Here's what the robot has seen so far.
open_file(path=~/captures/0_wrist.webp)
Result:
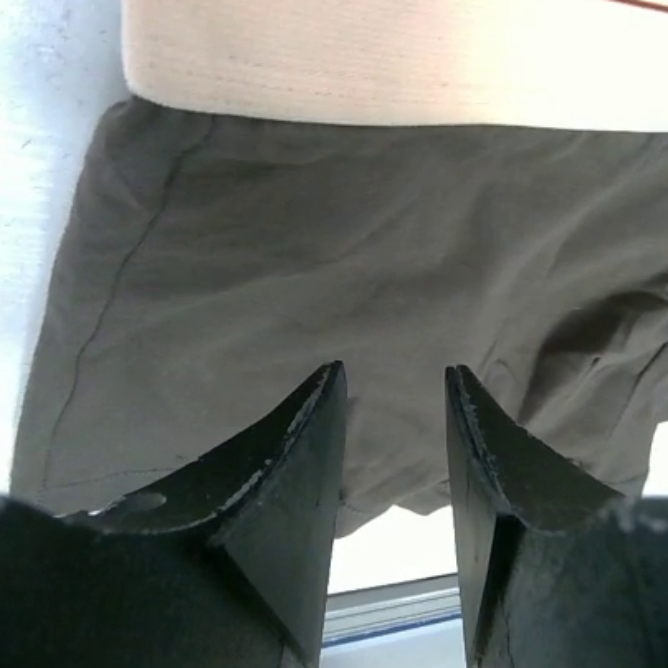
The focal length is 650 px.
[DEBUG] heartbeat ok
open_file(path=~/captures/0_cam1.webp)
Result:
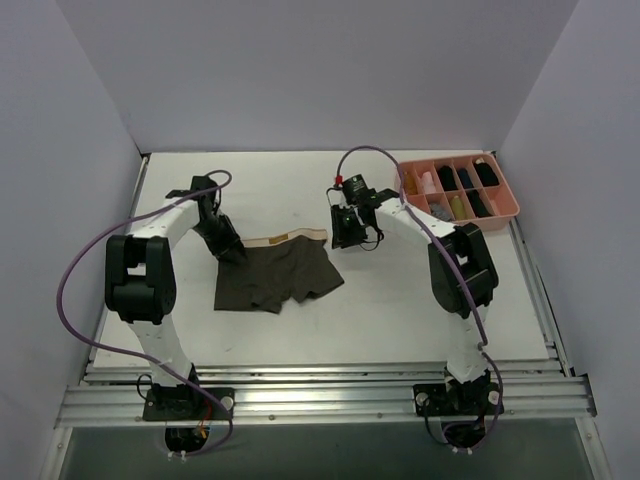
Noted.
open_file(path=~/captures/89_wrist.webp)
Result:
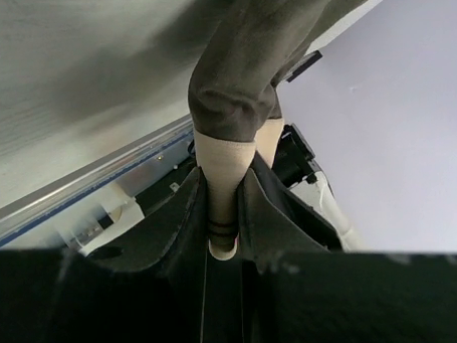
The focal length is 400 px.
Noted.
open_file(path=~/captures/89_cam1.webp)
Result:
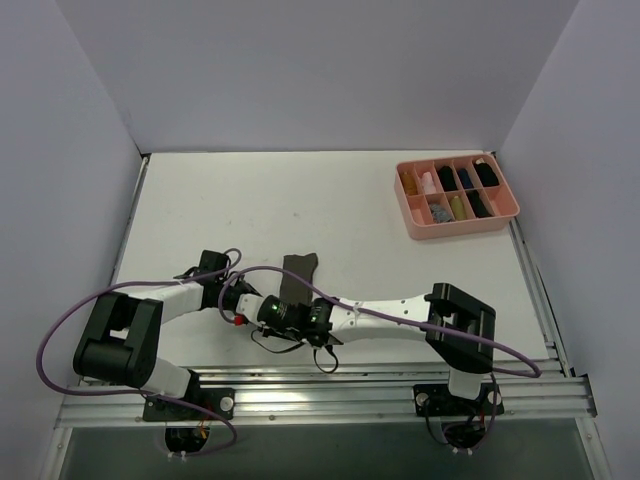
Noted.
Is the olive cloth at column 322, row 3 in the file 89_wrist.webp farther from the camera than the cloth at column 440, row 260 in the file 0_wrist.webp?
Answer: No.
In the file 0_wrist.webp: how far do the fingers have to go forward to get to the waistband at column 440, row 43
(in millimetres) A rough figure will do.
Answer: 48
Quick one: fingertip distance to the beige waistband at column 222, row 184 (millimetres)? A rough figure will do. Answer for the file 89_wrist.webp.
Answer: 18
